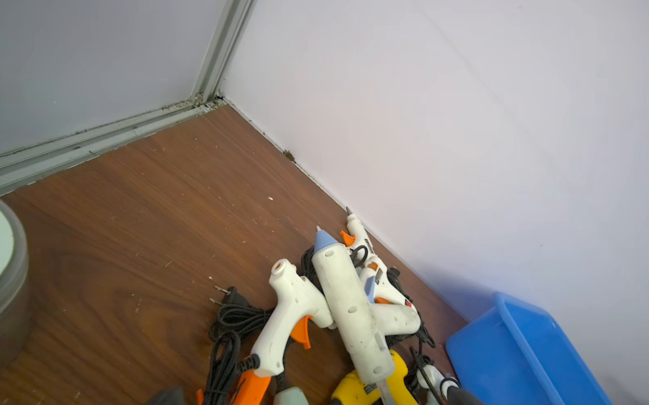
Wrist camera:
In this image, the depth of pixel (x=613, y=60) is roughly 16.4 inches.
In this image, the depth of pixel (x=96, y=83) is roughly 12.3 inches.
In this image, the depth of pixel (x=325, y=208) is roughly 20.8 inches.
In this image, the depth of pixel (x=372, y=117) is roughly 20.7 inches.
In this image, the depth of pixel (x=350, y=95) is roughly 20.5 inches.
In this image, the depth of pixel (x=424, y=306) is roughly 20.9 inches.
